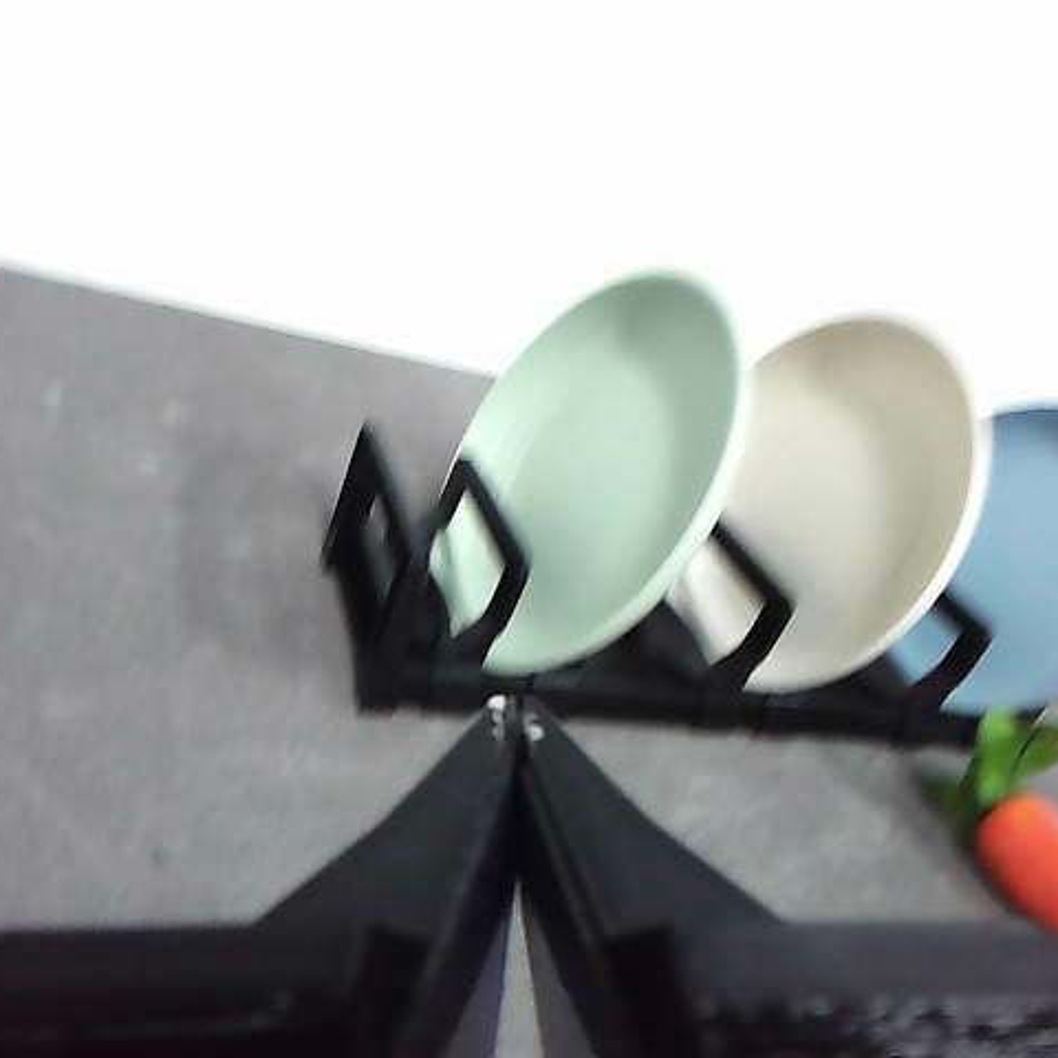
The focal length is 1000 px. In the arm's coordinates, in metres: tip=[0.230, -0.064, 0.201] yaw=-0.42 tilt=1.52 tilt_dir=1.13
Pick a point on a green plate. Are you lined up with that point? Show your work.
Green plate: at (602, 468)
Going straight down, the gripper lands: below the image
Error right in the image ~ 0.069 m
Error up in the image ~ 0.347 m
Image right, in the arm's axes = (cos(yaw), sin(yaw)) = (cos(-0.42), sin(-0.42)) = (0.913, -0.408)
Image up, in the arm's axes = (-sin(yaw), cos(yaw)) = (0.408, 0.913)
Move = error right * image right + error up * image up = 0.069 * (0.913, -0.408) + 0.347 * (0.408, 0.913) = (0.205, 0.289) m
New position = tip + move = (0.230, -0.064) + (0.205, 0.289) = (0.435, 0.225) m
Distance to move = sqrt(0.205**2 + 0.289**2) = 0.354 m
Lined up (within 0.02 m)? 0.354 >= 0.02, so no
